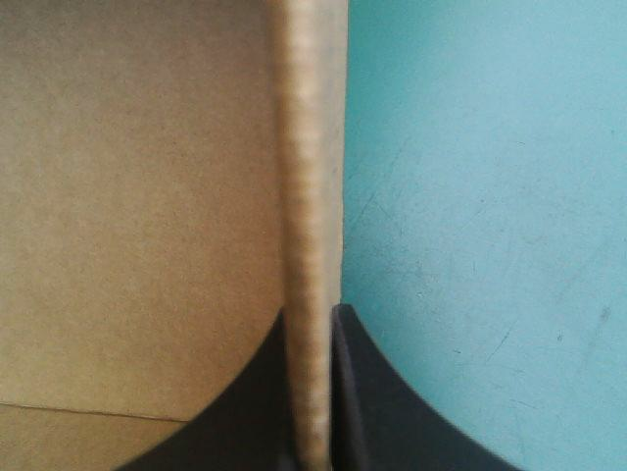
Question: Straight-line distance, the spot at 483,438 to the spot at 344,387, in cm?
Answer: 31.7

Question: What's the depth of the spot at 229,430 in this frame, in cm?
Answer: 6.8

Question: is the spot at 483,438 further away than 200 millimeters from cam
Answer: yes

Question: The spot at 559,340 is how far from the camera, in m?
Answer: 0.358

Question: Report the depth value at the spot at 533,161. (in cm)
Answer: 39.7

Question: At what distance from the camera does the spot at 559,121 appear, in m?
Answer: 0.402

